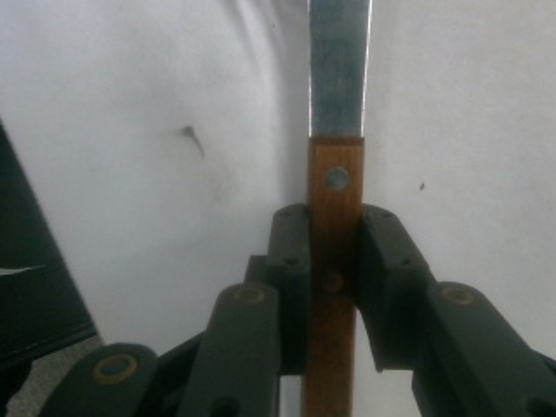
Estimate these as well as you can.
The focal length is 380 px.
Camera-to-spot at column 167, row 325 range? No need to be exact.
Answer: about 12 cm
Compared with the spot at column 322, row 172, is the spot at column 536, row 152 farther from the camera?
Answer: yes
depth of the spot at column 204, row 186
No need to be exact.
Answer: about 11 cm
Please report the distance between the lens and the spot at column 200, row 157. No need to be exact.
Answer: about 11 cm
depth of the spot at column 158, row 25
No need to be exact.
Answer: about 10 cm
